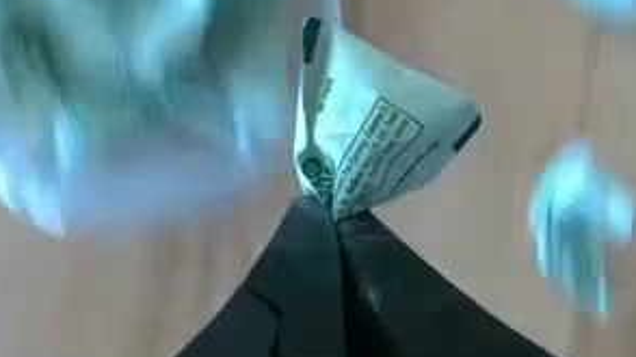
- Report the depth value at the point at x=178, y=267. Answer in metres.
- 0.197 m
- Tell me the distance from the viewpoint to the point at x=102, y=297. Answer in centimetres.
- 19.1 cm
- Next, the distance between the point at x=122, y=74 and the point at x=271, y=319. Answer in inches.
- 4.9 in
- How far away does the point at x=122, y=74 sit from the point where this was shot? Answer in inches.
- 7.0 in
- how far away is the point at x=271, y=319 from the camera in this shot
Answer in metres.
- 0.070 m
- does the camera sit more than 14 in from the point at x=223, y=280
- No
